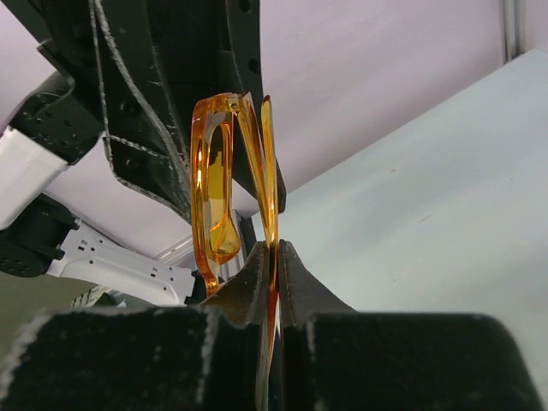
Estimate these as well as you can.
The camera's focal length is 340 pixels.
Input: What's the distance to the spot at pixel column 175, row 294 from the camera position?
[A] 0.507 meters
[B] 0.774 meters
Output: [A]
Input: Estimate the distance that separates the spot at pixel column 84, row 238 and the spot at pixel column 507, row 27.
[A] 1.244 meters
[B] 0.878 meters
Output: [B]
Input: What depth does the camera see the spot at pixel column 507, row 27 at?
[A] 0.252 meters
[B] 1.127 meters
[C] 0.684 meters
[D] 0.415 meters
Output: [C]
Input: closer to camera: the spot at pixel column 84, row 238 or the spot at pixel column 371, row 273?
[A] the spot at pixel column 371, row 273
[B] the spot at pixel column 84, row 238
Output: [B]
